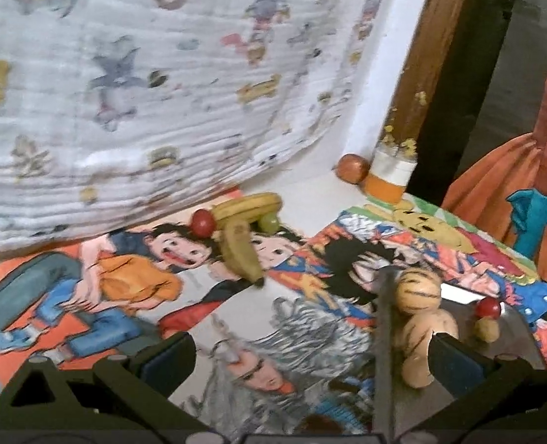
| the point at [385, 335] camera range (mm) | 292 |
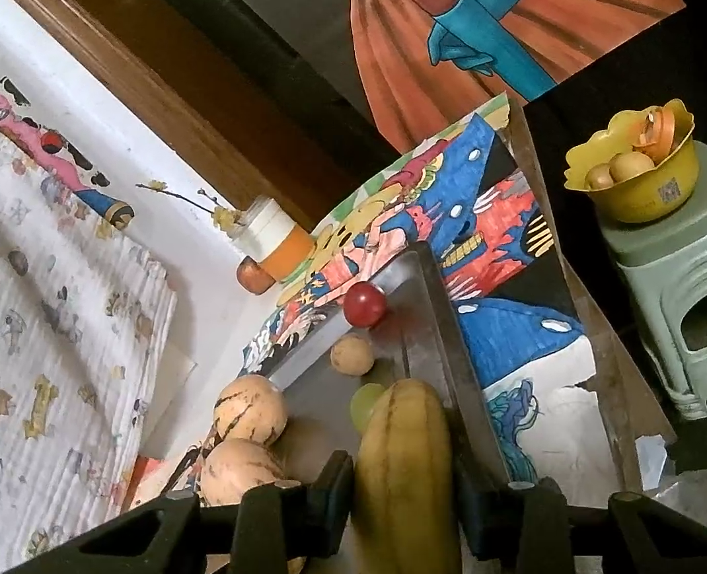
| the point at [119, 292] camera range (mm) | 583 |
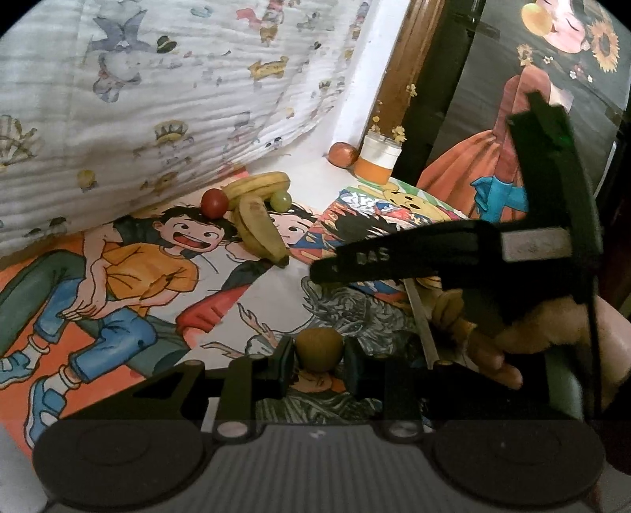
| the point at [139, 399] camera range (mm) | 65 |
